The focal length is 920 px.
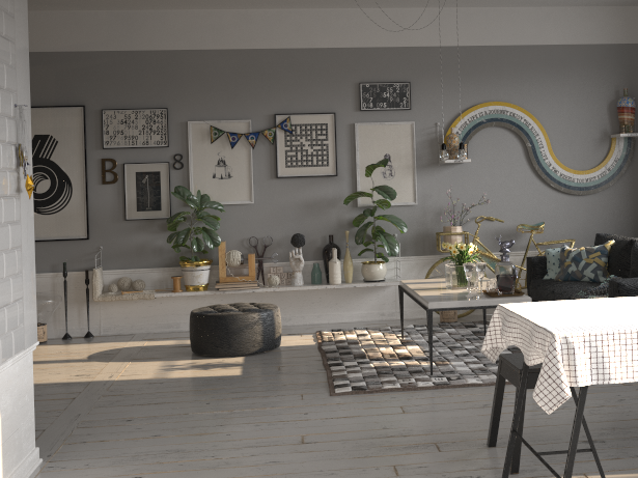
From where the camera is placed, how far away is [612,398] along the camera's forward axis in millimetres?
5364

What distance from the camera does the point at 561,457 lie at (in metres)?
4.32

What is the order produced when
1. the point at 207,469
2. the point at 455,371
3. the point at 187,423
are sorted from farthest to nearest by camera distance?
1. the point at 455,371
2. the point at 187,423
3. the point at 207,469

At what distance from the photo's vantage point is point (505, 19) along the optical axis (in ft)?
28.7

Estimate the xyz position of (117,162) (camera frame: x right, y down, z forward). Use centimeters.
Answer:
(-185, -72, 867)

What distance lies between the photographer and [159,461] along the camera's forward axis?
464 centimetres

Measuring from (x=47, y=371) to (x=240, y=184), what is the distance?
253 centimetres

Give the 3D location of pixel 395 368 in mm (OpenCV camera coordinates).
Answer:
(537, 898, 6439)

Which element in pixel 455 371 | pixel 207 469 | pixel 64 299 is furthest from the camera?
pixel 64 299

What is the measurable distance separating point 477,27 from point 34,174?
4.38 m

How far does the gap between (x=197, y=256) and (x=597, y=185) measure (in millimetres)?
3909

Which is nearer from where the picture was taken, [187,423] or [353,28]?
[187,423]

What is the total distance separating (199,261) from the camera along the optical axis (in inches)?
332

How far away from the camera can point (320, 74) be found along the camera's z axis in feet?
28.6

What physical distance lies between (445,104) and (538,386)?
19.5 feet

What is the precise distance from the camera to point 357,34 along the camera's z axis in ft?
28.5

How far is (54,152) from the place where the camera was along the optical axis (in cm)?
861

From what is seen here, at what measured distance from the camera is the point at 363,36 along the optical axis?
28.5 ft

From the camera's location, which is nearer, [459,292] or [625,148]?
[459,292]

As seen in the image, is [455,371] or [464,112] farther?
[464,112]

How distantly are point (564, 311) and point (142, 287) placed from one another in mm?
5593

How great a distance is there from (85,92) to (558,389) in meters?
6.55

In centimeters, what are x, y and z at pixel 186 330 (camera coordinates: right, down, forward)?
(-122, 84, 876)
